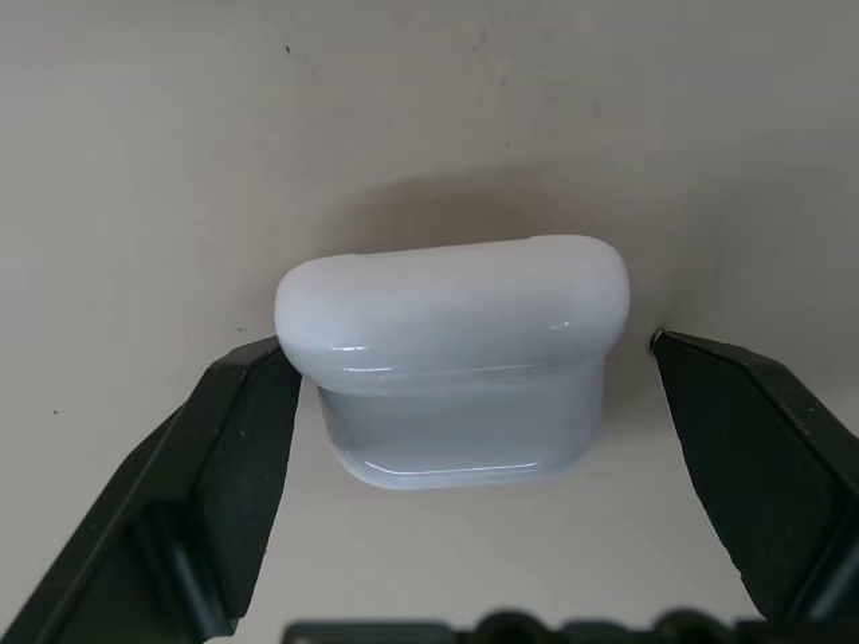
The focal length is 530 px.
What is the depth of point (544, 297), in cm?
7.1
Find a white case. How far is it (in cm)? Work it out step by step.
Location: (455, 366)
Endpoints: (310, 379), (610, 351)
Apparent span = √((610 − 310)² + (379 − 351)²) = 301 px
Real span ≈ 4.5 cm
Depth = focal length × real span / apparent span = 530 × 4.5 / 301 = 7.9 cm
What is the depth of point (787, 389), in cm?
7.1
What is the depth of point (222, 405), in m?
0.069
